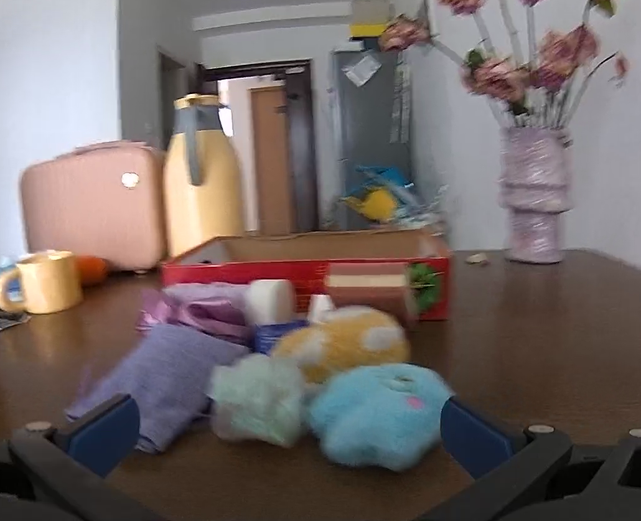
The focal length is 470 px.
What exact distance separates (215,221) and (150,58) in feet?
10.836

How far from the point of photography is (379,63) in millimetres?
3169

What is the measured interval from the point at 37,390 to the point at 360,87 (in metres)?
3.234

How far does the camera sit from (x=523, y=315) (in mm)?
504

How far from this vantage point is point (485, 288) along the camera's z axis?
2.051 ft

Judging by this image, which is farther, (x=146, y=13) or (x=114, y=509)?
(x=146, y=13)

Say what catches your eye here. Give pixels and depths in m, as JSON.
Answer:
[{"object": "red cardboard box", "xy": [266, 270], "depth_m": 0.507}, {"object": "yellow plush", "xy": [343, 342], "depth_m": 0.332}, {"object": "yellow mug", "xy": [45, 282], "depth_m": 0.594}, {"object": "pale green plush", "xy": [256, 401], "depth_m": 0.275}, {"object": "blue plush", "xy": [378, 413], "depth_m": 0.259}, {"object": "purple cloth pouch", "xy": [166, 376], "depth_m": 0.321}]

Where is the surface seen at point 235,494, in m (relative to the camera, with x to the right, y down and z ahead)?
(-0.046, 0.130, 0.232)

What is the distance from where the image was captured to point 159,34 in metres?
3.512

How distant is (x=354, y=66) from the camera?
3193 mm

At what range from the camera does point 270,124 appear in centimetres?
522.1

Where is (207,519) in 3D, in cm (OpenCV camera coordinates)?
(-5.8, 13.5, 21.1)

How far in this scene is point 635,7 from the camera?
0.603 m

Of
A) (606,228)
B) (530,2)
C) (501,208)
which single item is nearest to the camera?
(530,2)

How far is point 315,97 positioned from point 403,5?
76.41 inches

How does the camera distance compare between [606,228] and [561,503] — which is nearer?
[561,503]

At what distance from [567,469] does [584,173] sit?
104.2 centimetres

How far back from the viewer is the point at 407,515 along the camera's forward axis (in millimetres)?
210
